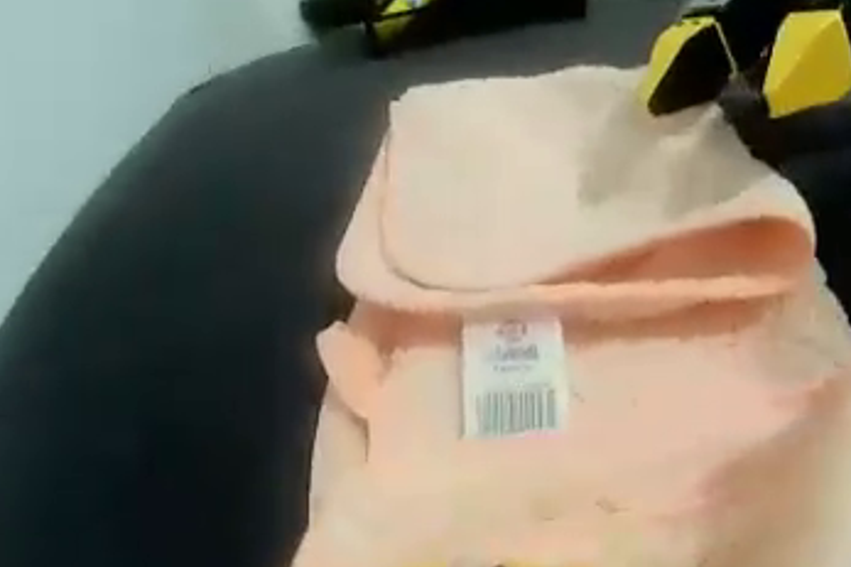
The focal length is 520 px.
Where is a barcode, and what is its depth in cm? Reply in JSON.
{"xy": [513, 411], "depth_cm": 15.1}
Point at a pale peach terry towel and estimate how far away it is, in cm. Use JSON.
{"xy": [722, 470], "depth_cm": 11.8}
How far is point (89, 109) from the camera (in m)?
0.39
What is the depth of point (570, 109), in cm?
22.9
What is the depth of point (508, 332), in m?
0.16
